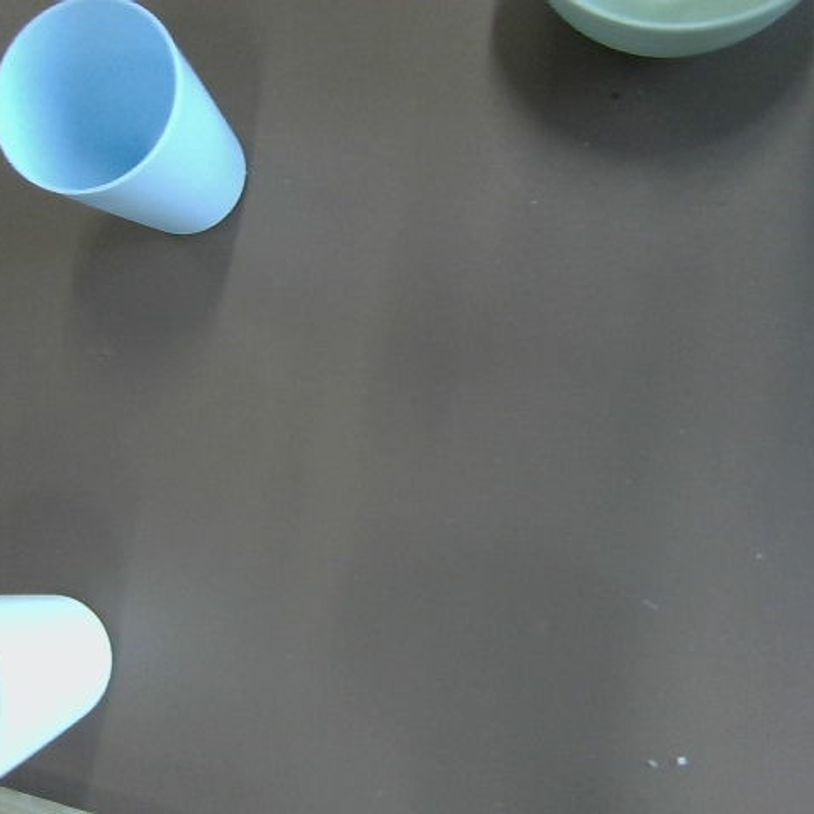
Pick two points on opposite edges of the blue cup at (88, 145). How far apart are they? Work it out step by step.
True size ≈ 7.5 cm
Edges: (30, 184), (195, 74)
Size in pixels = √((195 - 30)² + (184 - 74)²) = 198 px
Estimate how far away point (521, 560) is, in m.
0.323
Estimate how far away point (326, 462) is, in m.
0.342
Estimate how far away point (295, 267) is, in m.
0.353
